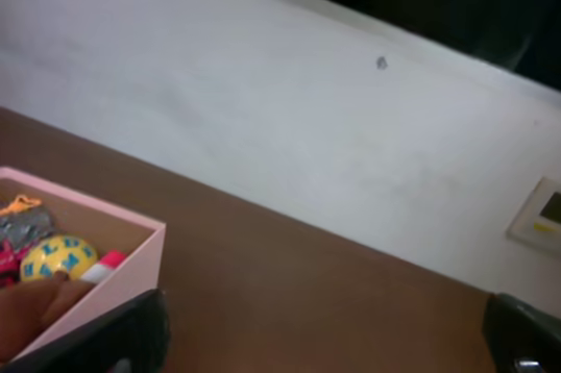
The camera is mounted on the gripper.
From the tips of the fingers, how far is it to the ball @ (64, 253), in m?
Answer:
~0.369 m
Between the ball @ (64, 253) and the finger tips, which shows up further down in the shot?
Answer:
the finger tips
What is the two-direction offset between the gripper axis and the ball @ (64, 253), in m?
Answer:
left 0.273 m / down 0.135 m
